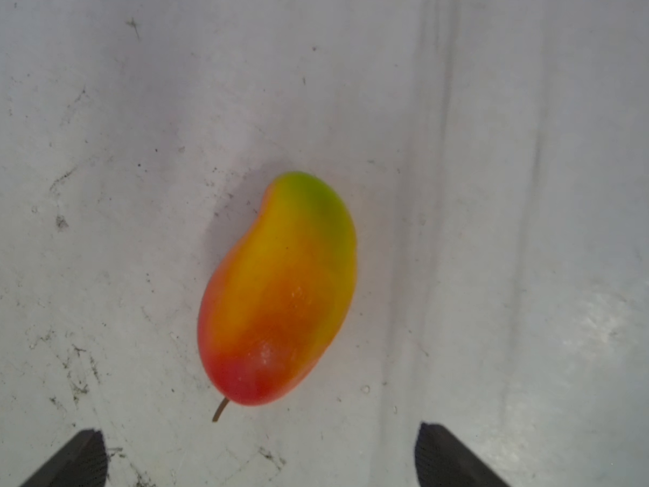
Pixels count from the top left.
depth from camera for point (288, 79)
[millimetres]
Approx. 153 mm
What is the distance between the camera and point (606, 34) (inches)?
Approx. 5.5 in
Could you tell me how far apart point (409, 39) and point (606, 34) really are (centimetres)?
Approx. 6.2 cm
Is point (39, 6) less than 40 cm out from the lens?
Yes
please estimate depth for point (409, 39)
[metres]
Approx. 0.147 m
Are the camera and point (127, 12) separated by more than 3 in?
Yes
